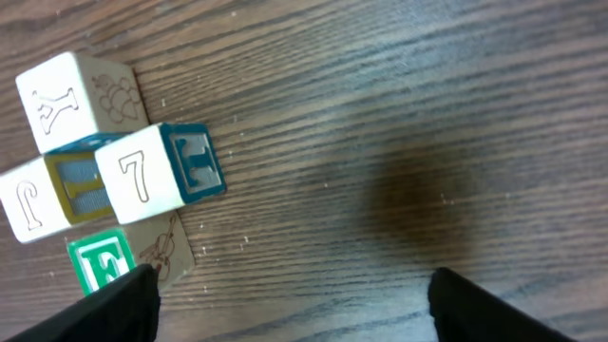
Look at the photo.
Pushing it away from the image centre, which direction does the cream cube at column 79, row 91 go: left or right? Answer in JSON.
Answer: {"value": "left"}
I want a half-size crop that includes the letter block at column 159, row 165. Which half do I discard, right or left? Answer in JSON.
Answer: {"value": "right"}
